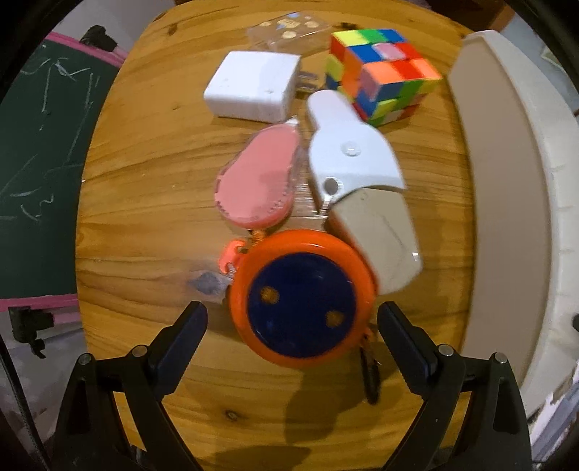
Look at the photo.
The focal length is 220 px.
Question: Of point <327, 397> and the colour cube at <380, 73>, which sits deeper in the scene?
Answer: Point <327, 397>.

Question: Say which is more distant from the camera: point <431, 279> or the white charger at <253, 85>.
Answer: Point <431, 279>.

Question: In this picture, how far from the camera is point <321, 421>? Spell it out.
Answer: One hundred thirty-four millimetres.

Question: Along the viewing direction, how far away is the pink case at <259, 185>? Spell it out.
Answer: One hundred twenty millimetres.

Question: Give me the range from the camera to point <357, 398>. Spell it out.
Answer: One hundred thirty-four millimetres.

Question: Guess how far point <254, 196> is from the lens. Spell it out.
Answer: One hundred nineteen millimetres.

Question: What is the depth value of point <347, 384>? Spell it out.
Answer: One hundred thirty-five millimetres.

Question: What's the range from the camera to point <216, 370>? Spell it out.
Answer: One hundred thirty-nine millimetres.

